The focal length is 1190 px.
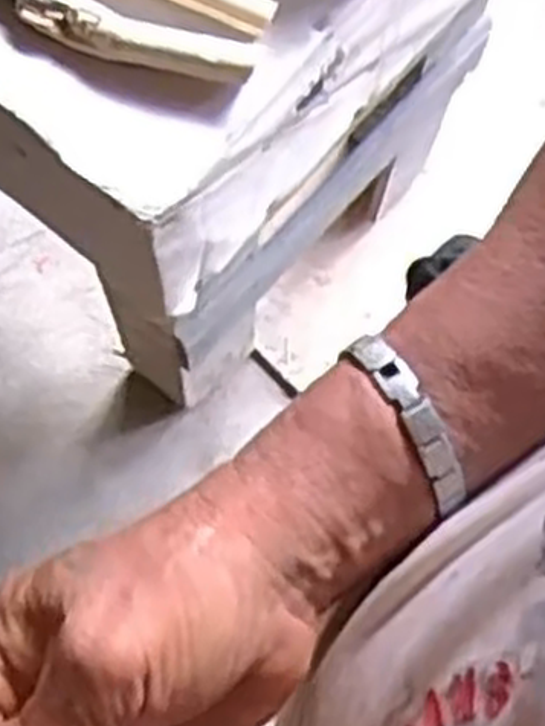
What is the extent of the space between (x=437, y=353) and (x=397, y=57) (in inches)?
21.86

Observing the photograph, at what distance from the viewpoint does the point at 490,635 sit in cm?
28.4

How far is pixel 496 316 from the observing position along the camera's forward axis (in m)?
0.323

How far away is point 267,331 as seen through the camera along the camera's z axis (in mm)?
1341

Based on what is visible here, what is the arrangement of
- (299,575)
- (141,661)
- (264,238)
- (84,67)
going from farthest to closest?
(264,238)
(84,67)
(299,575)
(141,661)

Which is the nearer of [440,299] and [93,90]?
[440,299]

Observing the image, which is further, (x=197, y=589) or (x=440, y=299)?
(x=440, y=299)

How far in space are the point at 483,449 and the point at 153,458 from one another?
3.256 ft

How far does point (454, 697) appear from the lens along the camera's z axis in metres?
0.280

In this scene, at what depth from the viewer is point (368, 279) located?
1.312 metres

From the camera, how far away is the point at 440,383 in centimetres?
32.2

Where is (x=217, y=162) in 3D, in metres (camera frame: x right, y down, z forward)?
(-0.030, -0.108, 0.636)

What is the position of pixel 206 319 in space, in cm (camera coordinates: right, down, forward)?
(-5.3, -3.5, 95.6)

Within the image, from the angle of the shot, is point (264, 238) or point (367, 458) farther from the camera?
point (264, 238)

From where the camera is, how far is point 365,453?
0.320 meters

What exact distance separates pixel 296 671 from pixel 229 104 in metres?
0.377

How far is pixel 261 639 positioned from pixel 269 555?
22 mm

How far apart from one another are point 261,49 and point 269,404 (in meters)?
0.722

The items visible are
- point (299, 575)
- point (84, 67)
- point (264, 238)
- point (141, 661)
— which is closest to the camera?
point (141, 661)

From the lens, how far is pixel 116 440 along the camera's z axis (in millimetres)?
1294

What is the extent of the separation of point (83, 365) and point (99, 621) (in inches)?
40.74

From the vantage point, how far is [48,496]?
1.291 meters

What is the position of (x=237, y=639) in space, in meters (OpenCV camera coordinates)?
(-0.009, 0.070, 0.302)
